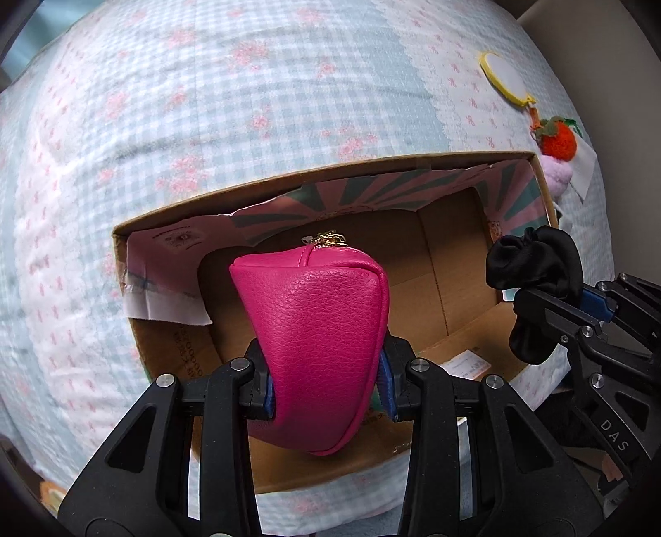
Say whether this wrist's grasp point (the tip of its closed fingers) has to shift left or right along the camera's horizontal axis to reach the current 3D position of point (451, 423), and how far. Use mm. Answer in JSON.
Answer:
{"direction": "right", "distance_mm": 32}

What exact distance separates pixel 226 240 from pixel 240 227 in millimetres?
29

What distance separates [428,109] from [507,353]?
0.267 meters

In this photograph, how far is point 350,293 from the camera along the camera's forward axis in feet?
0.268

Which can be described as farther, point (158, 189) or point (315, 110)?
point (315, 110)

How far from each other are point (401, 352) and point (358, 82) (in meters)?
0.263

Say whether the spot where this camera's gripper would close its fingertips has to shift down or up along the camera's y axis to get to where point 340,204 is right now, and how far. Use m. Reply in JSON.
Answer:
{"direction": "up", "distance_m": 0.068}

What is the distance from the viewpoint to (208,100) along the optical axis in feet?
0.649

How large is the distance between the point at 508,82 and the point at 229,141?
1.370 feet

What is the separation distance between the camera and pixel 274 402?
0.071m

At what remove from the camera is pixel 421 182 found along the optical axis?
0.162m

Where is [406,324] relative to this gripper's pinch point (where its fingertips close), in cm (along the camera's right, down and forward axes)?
(7.0, 3.3, 9.3)

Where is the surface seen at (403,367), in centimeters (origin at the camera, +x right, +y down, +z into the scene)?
(2.4, 3.9, 7.7)

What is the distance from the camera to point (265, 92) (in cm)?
20.9

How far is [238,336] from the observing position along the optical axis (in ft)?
0.628

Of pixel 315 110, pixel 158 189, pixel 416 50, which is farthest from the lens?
pixel 416 50

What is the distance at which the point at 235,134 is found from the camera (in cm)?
20.4

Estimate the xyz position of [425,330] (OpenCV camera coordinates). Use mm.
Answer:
(91, 76, 227)

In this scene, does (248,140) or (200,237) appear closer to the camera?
(200,237)

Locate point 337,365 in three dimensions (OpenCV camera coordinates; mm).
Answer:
(2, 37, 78)

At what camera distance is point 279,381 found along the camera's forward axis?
7.4cm

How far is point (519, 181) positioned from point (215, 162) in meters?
0.280

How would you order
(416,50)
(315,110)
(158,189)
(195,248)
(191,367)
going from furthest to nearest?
(416,50), (315,110), (158,189), (195,248), (191,367)

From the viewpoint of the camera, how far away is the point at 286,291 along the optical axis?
0.079 metres

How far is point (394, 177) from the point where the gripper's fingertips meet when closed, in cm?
8.9

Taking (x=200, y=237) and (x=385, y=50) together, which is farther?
(x=385, y=50)

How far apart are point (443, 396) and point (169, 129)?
281 mm
